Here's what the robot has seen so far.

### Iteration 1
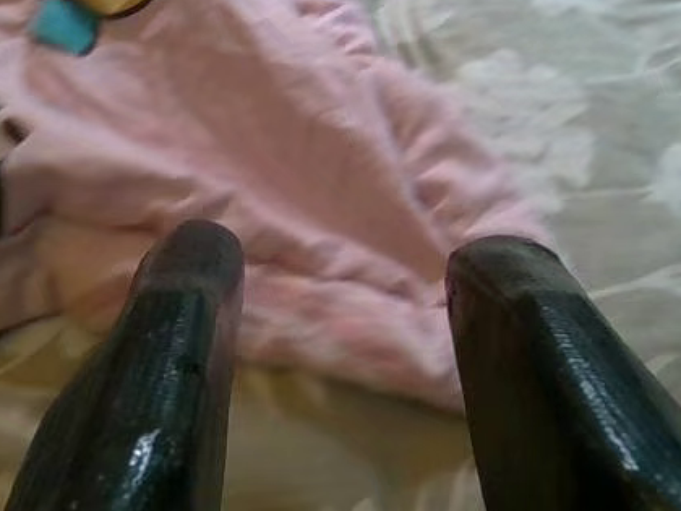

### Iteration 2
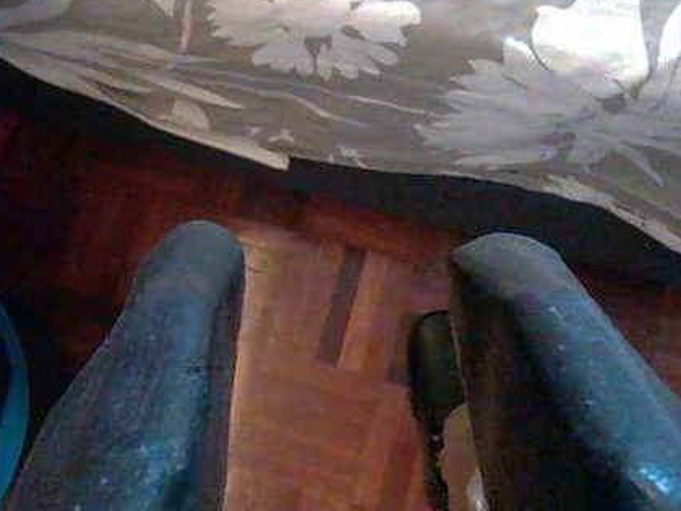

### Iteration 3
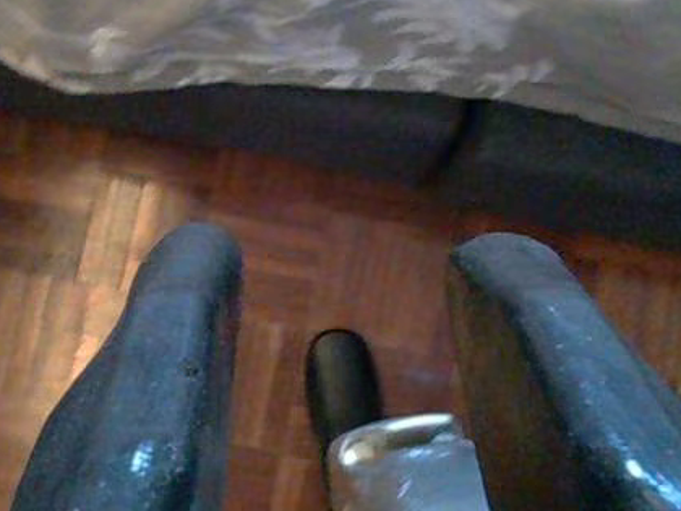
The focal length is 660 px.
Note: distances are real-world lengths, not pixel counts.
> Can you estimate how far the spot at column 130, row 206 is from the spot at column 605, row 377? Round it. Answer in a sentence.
The distance from the spot at column 605, row 377 to the spot at column 130, row 206 is 66 cm.
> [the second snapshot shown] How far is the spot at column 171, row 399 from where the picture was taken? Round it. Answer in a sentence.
The spot at column 171, row 399 sits 6 cm from the camera.
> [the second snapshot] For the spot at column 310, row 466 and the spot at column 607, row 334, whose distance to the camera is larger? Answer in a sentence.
Seen from the camera, of the spot at column 310, row 466 and the spot at column 607, row 334 the further one is the spot at column 310, row 466.
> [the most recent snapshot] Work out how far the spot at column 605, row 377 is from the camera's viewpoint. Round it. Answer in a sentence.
The spot at column 605, row 377 has a depth from the camera of 7 cm.
